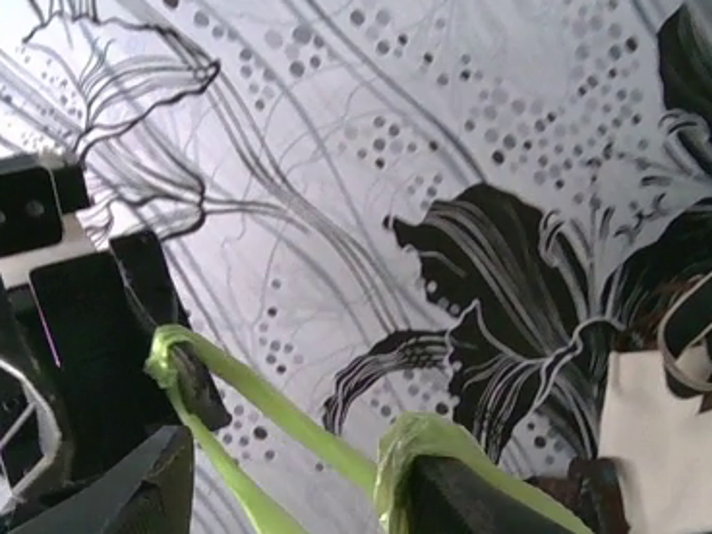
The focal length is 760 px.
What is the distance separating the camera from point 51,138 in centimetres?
73.2

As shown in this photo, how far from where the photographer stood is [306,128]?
786 mm

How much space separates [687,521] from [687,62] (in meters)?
0.48

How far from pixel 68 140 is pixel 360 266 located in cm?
32.5

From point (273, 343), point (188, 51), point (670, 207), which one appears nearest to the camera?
point (188, 51)

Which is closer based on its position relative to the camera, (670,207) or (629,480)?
(629,480)

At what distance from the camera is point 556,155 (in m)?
0.85

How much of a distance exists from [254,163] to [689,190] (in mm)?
490

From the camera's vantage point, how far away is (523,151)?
2.755 feet

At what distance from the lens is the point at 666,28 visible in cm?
85.3

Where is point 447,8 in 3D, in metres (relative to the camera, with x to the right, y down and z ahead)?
(0.091, -0.260, 0.801)

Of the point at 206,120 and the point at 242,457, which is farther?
the point at 242,457

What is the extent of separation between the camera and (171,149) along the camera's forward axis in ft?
2.49

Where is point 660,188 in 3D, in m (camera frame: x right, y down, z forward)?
(0.337, -0.085, 0.880)

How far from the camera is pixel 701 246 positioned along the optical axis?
2.926 feet

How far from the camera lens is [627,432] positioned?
2.703 ft

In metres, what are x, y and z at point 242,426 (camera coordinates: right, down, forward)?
(-0.126, 0.177, 0.818)

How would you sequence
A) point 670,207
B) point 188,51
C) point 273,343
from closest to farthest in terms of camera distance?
1. point 188,51
2. point 273,343
3. point 670,207

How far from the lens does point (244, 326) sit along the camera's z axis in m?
0.80

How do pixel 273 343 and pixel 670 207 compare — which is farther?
pixel 670 207

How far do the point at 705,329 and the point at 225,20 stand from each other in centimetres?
55.9

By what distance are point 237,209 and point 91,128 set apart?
16.4 cm

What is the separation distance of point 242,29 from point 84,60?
0.16m
